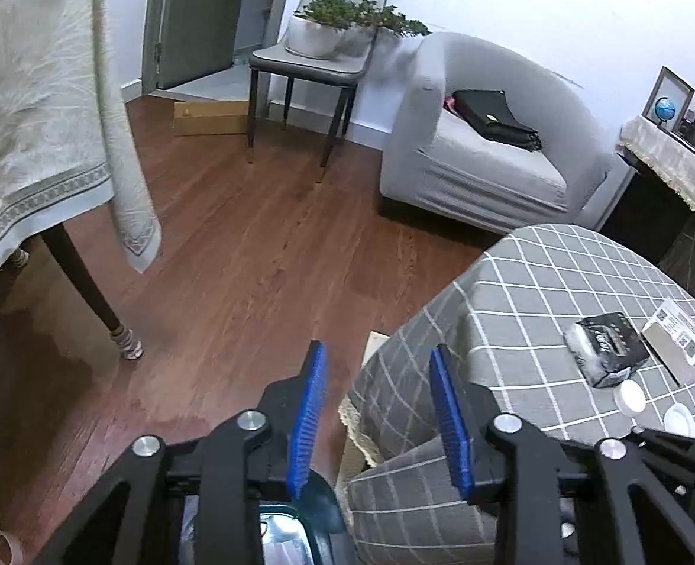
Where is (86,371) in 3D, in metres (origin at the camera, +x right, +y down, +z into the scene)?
(-0.581, 0.204, 0.633)

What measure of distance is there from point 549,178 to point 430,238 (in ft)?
1.50

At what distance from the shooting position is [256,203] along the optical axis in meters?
1.17

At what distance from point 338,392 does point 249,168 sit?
37.43 inches

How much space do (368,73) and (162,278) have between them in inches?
49.04

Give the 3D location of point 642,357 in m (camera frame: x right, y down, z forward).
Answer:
(0.240, 0.067, 0.222)

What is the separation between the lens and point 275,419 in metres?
0.08

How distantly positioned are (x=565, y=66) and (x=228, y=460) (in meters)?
1.78

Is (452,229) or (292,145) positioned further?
(292,145)

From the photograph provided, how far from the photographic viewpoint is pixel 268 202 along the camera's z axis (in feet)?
3.92

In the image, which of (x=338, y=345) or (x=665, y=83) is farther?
(x=665, y=83)

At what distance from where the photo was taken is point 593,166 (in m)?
0.90

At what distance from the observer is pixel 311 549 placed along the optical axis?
0.50 m

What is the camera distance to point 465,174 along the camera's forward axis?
1023mm

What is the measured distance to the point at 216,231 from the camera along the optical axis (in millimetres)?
1039

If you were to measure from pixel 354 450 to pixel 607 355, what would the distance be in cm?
56.3

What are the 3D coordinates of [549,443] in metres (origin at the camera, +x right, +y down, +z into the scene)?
(0.044, 0.037, 0.067)

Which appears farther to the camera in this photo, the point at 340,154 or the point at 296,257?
the point at 340,154

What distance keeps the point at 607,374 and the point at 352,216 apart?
42.31 inches

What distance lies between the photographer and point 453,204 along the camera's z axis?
1110 millimetres

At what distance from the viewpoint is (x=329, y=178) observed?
1384mm
